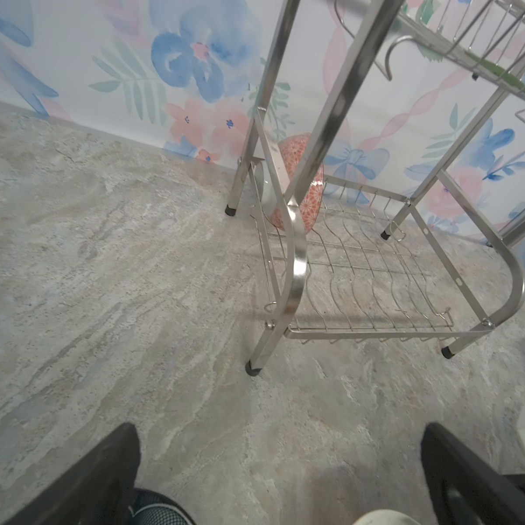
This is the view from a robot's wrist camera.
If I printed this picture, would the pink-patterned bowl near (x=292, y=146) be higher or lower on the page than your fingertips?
In the picture, the pink-patterned bowl near (x=292, y=146) appears higher than the fingertips.
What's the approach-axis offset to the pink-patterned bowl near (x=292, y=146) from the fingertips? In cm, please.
Estimated 26.8 centimetres.
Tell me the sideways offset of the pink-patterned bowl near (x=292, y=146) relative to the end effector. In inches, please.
Best guess: 0.5 inches right.
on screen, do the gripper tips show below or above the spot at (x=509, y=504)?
In the image, the gripper tips are above the spot at (x=509, y=504).
